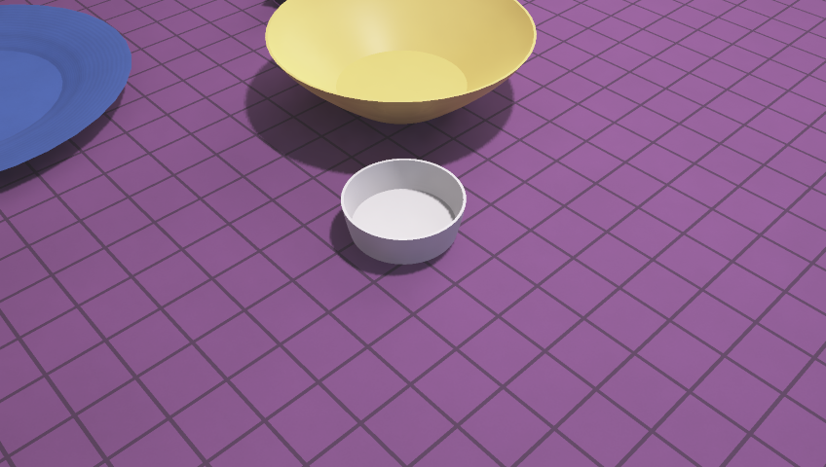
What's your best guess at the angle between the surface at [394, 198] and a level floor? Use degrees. 0
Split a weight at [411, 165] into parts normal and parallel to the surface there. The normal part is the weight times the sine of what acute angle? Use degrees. 9
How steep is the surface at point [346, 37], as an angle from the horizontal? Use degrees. 42
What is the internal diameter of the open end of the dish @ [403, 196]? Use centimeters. 6
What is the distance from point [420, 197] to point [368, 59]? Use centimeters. 13
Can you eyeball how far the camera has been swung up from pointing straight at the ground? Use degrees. 47
